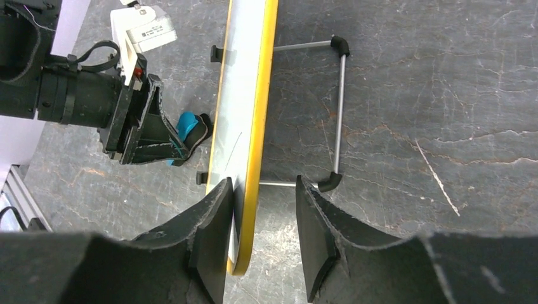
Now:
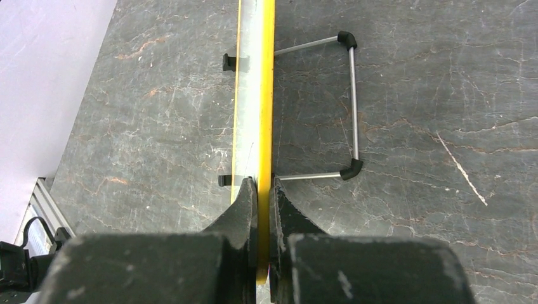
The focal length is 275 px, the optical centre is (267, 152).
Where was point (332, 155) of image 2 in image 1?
[312, 158]
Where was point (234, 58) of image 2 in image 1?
[221, 51]
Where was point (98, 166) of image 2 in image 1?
[75, 156]
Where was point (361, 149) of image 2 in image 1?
[341, 153]
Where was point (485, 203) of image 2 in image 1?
[458, 213]
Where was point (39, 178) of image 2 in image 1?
[12, 166]
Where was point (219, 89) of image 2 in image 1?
[202, 83]
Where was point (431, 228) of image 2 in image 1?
[404, 236]
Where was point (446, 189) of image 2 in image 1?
[422, 197]
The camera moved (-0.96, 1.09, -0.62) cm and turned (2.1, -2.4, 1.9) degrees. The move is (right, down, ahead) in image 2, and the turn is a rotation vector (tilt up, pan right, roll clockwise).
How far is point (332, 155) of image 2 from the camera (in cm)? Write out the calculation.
Match in image 1: (312, 158)
Lens distortion: small
Without the rotation = (312, 158) rotated by (-2.1, 2.4, -1.9) degrees = (324, 166)
Parallax in y = 166 - 155 = 11 px
Pixels from centre = 166 - 152 = 14 px
Depth = (focal length * move down - pixels from centre * move ahead) / parallax = (275 * 1.09 - 14 * (-0.62)) / 11 = (299.75 - (-8.68)) / 11 = 308.43 / 11 = 28.0 cm
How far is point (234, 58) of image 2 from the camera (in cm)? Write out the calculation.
Match in image 1: (221, 51)
Lens distortion: small
Without the rotation = (221, 51) rotated by (-2.1, 2.4, -1.9) degrees = (230, 64)
Parallax in y = 64 - 58 = 6 px, too small to triangulate
Estimated depth: about 38.1 cm
